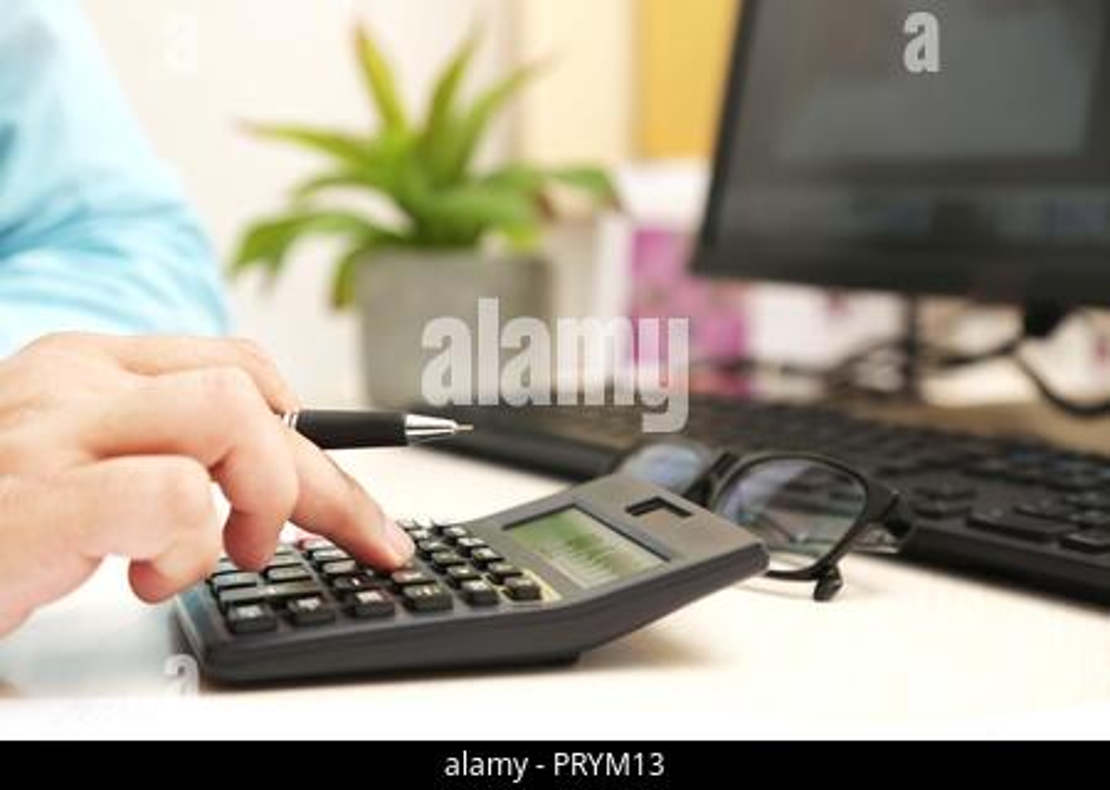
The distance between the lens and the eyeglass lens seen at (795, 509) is 73.1 cm.
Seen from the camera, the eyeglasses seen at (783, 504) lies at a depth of 73.6 cm.
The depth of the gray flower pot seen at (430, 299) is 122.8 cm.
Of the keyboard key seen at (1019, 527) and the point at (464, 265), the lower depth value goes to the keyboard key seen at (1019, 527).
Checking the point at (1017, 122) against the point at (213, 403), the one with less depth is the point at (213, 403).
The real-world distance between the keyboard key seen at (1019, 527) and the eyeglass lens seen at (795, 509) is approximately 8.8 cm.
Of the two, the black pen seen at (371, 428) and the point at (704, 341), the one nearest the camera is the black pen seen at (371, 428).
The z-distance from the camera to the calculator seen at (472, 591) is 59.6 cm.
